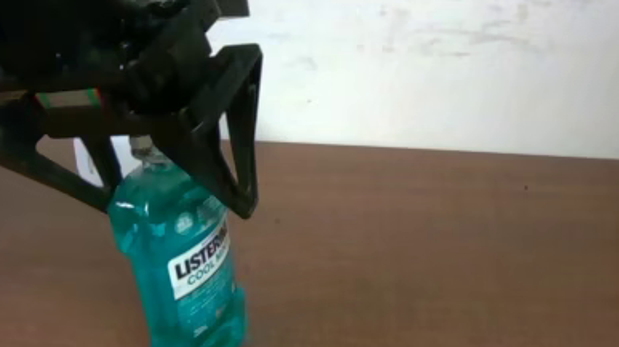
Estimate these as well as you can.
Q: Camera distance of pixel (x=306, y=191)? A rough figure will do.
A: 53 centimeters.
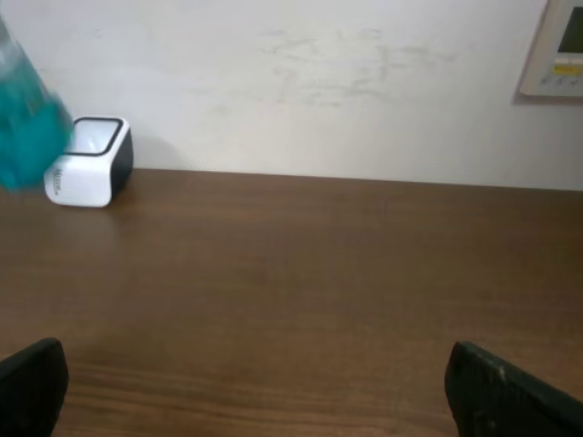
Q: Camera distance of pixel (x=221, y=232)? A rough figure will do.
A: 47 centimeters.
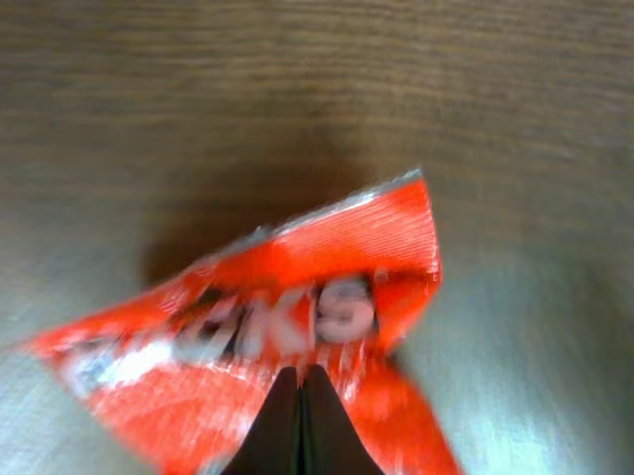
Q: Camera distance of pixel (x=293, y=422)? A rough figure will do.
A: 7 centimeters.
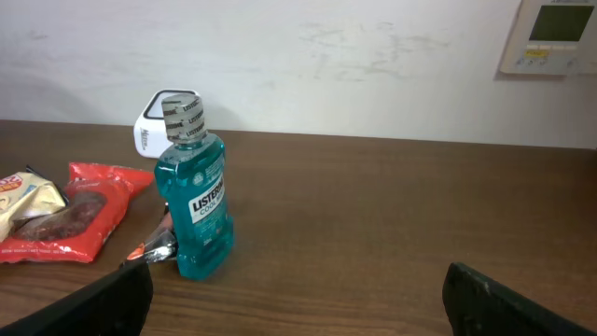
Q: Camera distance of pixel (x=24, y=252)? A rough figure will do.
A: 30 centimeters.
